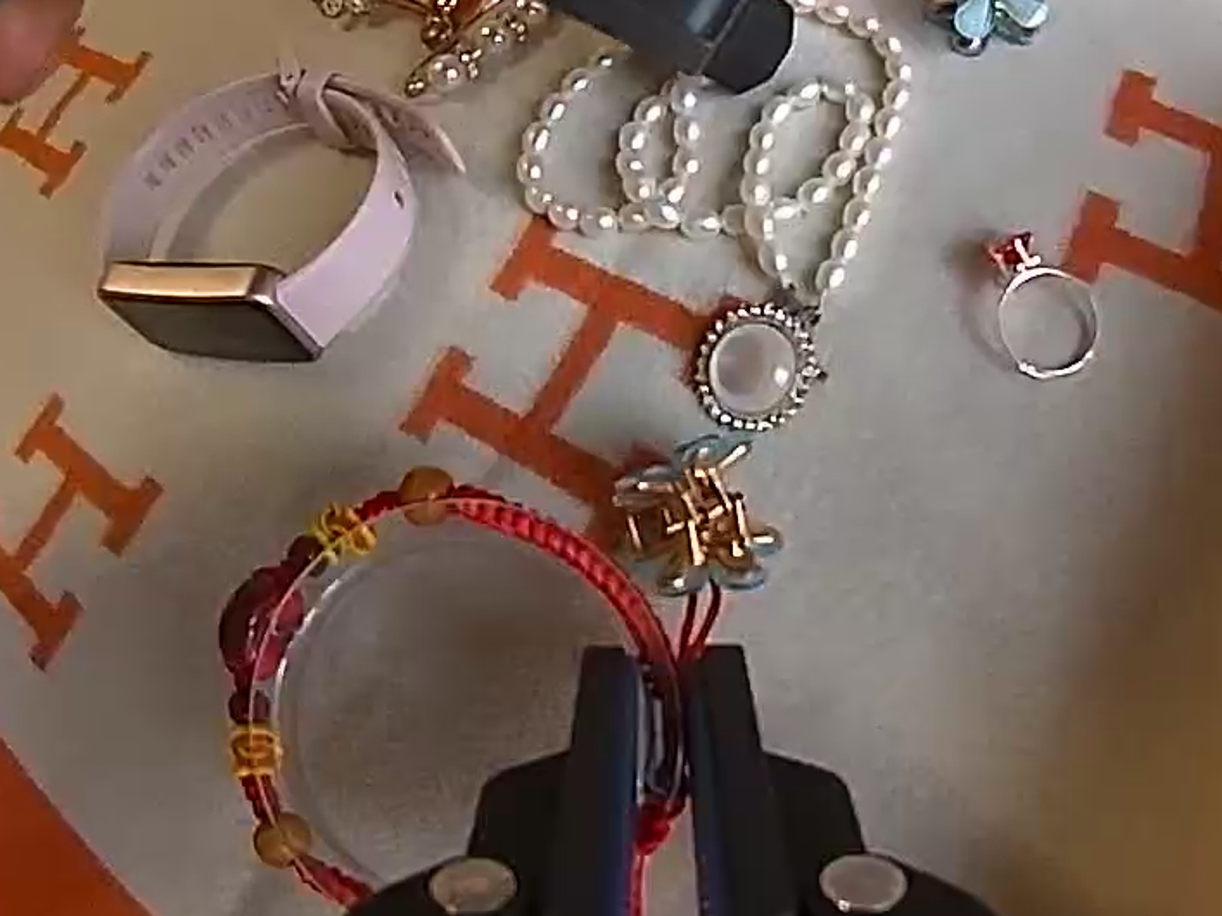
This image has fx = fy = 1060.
To move the view from the pink watch over to the round pendant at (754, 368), should the frame pan left or right? Answer: right
A person stands in front of the camera, facing it. Which of their hands, left or right, is farther from the pink watch? Answer: left
A case fits the pink watch snugly. Would there be room to spare if the round pendant were put in it instead? Answer: yes
If both sat the same distance from one lamp, which of the round pendant or the pink watch would cast the larger shadow? Answer: the pink watch
